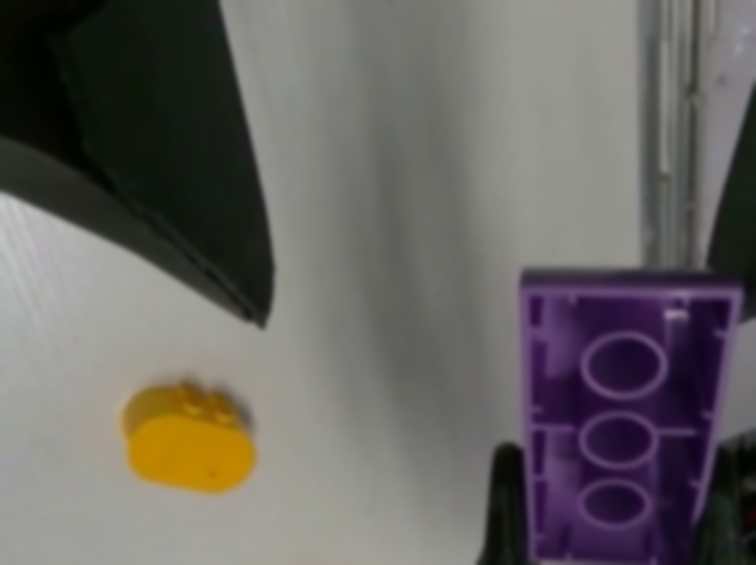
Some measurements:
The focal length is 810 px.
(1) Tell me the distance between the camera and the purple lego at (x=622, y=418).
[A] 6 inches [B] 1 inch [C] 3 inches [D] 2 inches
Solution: A
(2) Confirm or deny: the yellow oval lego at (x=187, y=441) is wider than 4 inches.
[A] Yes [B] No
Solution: B
